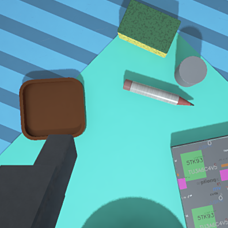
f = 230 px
The marker near (155, 93) closer than 0.6 m to the fingertips?
[1] Yes [2] No
[1] Yes
How far to go forward till I'm level with the cylinder near (190, 71)?
[1] 0.226 m [2] 0.119 m [3] 0.062 m [4] 0.429 m
[1] 0.226 m
How far does the book near (222, 193) sit to either side of the jaws?
[1] 0.120 m right [2] 0.120 m left
[1] 0.120 m right
Estimate the distance from the fingertips to the sponge near (148, 28).
[1] 0.095 m [2] 0.274 m [3] 0.056 m [4] 0.161 m
[2] 0.274 m
does the tray near (52, 108) fall within 0.52 m of gripper tips
[1] Yes [2] No
[1] Yes
You're trying to reach the cylinder near (190, 71). Move left or right?
[1] right [2] left
[1] right
